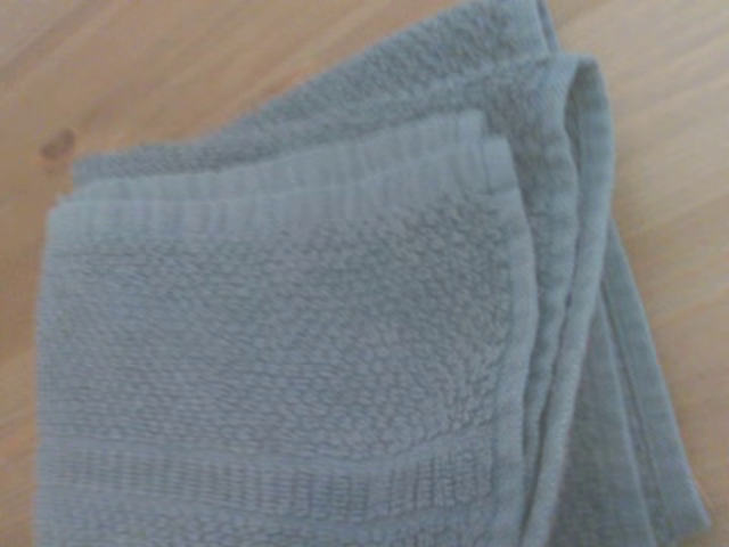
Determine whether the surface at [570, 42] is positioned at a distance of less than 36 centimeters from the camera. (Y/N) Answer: Y.
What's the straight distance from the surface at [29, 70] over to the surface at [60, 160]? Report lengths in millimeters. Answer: 63 millimeters.
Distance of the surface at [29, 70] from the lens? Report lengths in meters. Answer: 0.354 meters.
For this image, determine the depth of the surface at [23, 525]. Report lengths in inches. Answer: 11.7 inches.
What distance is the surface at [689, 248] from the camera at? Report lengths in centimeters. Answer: 18.7 centimeters.
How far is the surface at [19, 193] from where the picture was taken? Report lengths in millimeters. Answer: 338 millimeters.
